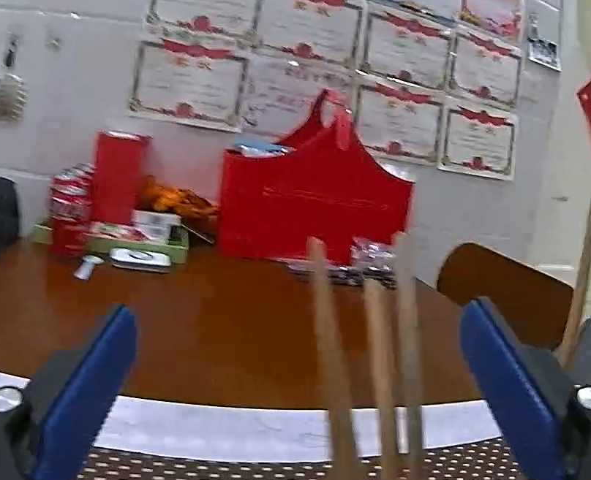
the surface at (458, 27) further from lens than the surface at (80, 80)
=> yes
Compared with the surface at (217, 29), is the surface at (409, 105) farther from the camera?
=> yes
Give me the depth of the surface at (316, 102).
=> 102.1 centimetres
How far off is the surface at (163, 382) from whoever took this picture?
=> 41.9 centimetres
